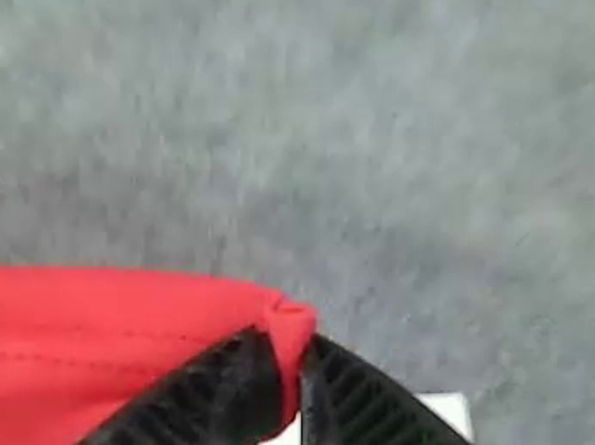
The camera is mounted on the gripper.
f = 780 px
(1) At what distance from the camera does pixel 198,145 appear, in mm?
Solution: ~222 mm
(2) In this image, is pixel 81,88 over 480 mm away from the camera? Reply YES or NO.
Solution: NO
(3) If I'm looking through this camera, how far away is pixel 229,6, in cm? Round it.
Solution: ~23 cm
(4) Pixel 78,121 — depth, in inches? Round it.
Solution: ~8 in
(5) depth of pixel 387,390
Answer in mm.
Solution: ~116 mm
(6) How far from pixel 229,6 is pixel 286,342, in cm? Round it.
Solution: ~13 cm
